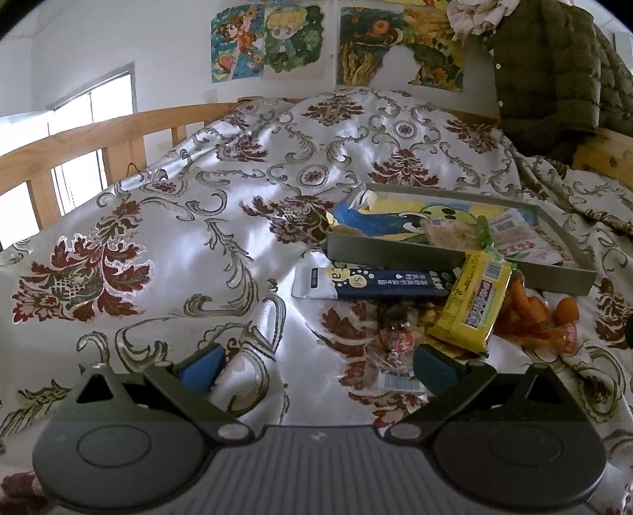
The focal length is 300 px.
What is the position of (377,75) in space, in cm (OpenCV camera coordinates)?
(23.0, -79.9, 96.7)

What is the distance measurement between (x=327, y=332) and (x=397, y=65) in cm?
116.7

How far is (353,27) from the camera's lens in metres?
0.859

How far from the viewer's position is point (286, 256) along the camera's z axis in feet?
1.042

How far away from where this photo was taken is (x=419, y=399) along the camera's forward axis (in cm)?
18.0

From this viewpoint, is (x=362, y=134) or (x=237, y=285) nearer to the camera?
(x=237, y=285)

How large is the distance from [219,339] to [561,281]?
0.364m

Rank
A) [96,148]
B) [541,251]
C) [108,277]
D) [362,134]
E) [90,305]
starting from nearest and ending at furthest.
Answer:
[90,305] → [108,277] → [541,251] → [96,148] → [362,134]

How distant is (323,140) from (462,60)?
0.843 meters

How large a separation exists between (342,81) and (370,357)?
1.155 m

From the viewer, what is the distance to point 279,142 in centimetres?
63.3

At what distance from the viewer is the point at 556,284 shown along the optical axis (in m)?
0.263

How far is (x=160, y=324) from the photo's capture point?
7.65 inches

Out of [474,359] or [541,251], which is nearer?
[474,359]

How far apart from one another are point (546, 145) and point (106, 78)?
2025 mm

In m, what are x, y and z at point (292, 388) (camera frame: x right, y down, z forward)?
(-0.017, 0.071, 0.174)

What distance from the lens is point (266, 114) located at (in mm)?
890

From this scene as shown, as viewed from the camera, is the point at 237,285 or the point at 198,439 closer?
the point at 198,439

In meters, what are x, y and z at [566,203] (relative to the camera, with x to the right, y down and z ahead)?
(0.526, -0.152, 0.447)

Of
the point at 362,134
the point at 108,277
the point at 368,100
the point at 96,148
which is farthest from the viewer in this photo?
the point at 368,100

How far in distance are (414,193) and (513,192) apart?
0.252 meters

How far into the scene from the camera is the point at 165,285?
9.72 inches

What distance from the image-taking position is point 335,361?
19.9cm
